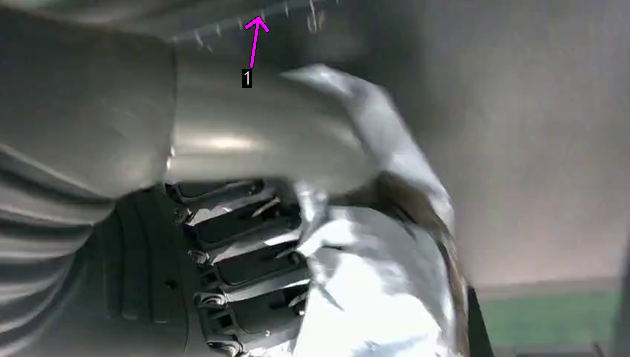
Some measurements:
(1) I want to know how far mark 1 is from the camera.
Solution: 14.8 centimetres.
